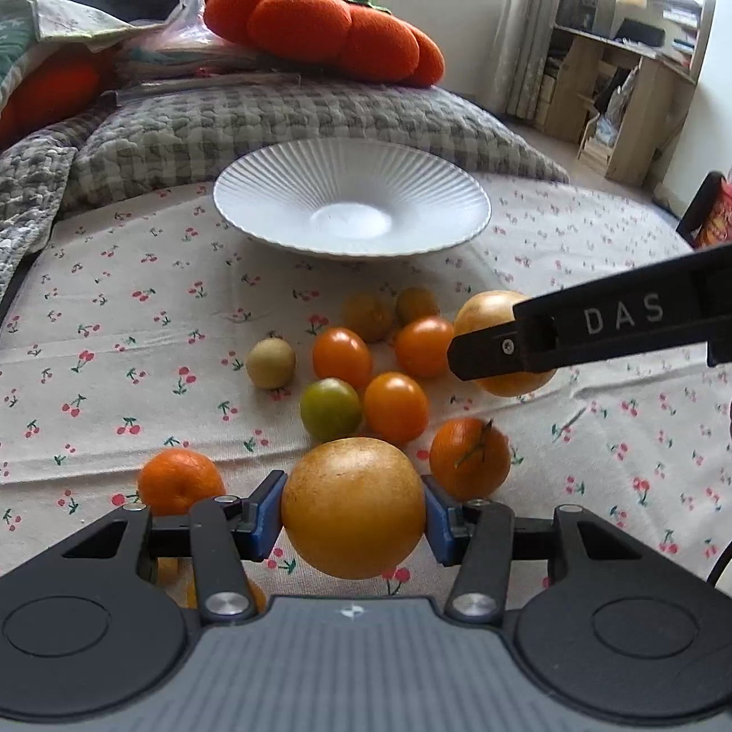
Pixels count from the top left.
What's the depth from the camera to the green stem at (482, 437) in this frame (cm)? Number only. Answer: 17.7
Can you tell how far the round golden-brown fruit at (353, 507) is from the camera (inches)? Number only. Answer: 4.7
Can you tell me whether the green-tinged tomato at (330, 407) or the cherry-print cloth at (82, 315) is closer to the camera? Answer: green-tinged tomato
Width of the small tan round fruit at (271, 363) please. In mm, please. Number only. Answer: 27
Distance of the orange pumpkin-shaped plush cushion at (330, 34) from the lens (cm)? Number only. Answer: 37.3
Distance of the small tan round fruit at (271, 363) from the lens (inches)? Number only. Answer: 8.4
